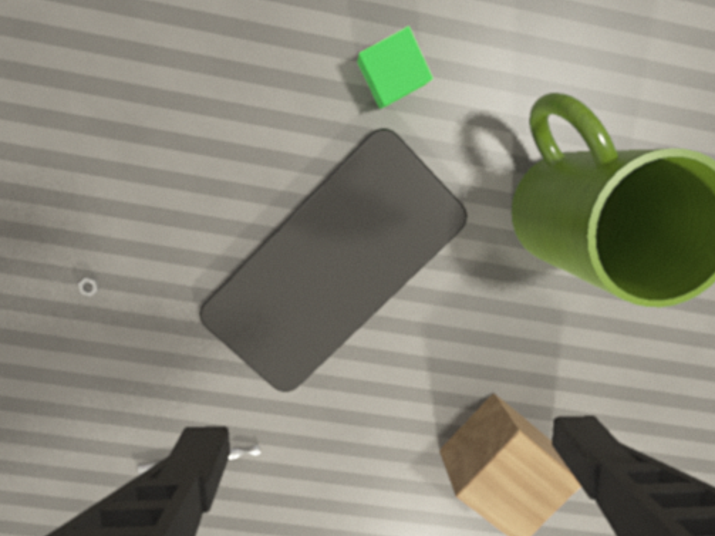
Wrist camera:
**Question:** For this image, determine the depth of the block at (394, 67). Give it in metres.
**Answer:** I'd estimate 0.289 metres.

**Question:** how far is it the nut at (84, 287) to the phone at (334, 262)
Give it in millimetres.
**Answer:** Approximately 146 millimetres.

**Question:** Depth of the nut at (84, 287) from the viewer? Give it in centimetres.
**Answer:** Depth: 32.9 centimetres.

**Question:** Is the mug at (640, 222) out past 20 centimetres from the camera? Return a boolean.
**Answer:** True

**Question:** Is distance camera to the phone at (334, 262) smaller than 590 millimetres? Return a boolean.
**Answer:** True

